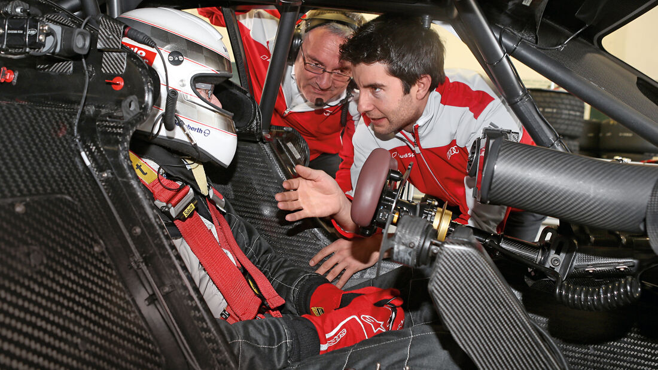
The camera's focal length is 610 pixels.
The distance separating the white racing helmet near column 188, row 80 and the harness buckle near column 179, row 206 is roughly 24.5 cm.
Comparing the spot at pixel column 50, row 304 with the red racing glove near column 359, row 319, the object at greater depth is the red racing glove near column 359, row 319.
The depth at the white racing helmet is 112.5 cm.
